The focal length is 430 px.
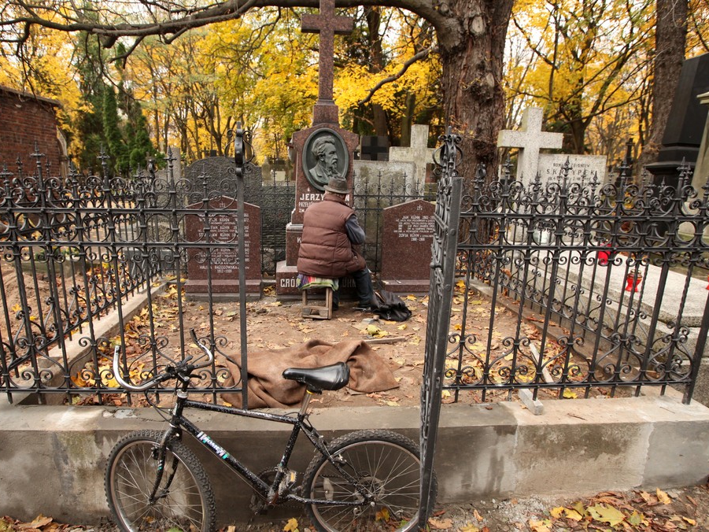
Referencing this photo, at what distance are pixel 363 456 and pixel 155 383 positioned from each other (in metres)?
1.31

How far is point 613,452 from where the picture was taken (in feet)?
9.68

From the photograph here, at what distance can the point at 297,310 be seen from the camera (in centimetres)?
597

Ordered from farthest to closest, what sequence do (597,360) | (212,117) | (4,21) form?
1. (212,117)
2. (4,21)
3. (597,360)

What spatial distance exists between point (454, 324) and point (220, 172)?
7.81 m

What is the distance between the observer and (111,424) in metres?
2.55

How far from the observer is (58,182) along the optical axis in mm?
2759

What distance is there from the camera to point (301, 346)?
12.9 feet

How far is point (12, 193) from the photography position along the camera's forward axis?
2543 mm

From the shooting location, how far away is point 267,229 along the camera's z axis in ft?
30.2

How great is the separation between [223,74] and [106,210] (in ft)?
55.1

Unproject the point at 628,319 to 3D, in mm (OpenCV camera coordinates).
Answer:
(2047, 406, 3373)

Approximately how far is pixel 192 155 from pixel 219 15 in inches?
1217

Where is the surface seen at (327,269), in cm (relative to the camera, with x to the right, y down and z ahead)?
(-36, 4, 545)

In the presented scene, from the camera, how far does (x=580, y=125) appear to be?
19.6 metres

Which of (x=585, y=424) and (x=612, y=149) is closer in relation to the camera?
(x=585, y=424)

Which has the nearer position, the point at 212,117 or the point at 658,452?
the point at 658,452

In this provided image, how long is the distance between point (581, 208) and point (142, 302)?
4.94m

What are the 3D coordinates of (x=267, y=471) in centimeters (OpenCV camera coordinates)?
(-52, 120, 246)

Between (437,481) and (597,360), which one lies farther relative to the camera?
(597,360)

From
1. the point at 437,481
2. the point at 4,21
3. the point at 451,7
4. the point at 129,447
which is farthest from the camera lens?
the point at 451,7

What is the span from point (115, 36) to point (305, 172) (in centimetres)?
399

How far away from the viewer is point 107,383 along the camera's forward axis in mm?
3205
